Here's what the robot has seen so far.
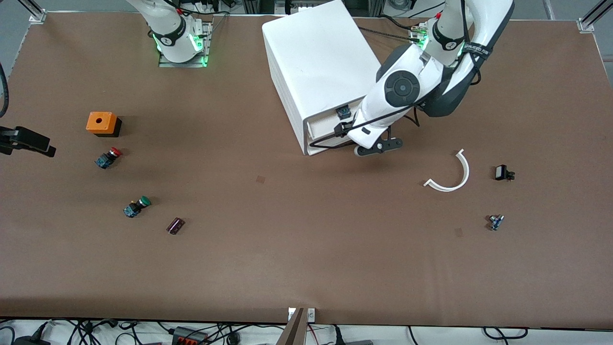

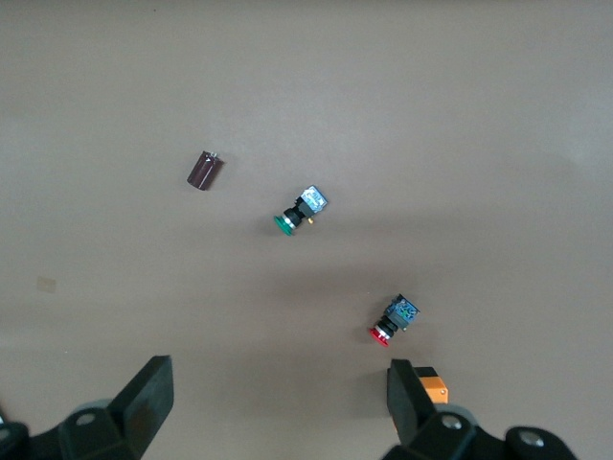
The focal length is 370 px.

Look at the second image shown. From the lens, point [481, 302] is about 583 millimetres away.
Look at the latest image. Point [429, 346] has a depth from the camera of 595 millimetres.
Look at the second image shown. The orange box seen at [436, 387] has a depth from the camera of 547 millimetres.
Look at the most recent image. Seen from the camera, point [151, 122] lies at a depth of 544 millimetres.
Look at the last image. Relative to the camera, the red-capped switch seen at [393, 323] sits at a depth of 567 millimetres.
